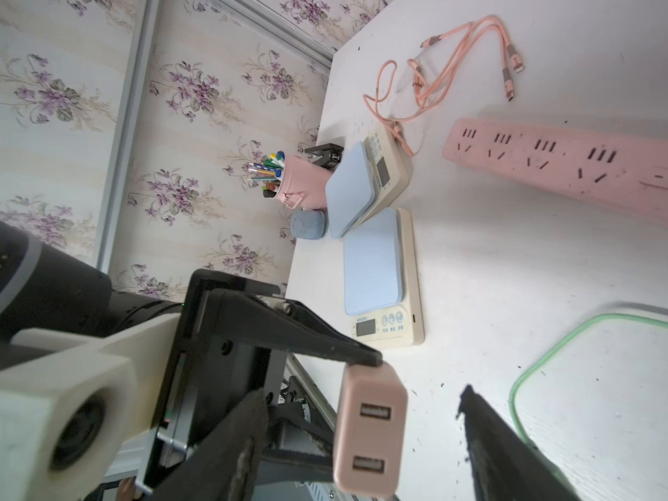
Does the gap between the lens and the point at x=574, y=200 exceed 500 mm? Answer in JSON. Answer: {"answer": false}
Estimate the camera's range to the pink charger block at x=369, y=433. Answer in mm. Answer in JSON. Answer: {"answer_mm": 108}
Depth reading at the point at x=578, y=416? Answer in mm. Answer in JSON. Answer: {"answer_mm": 194}
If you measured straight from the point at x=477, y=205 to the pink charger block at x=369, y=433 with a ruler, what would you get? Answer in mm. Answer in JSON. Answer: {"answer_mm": 263}
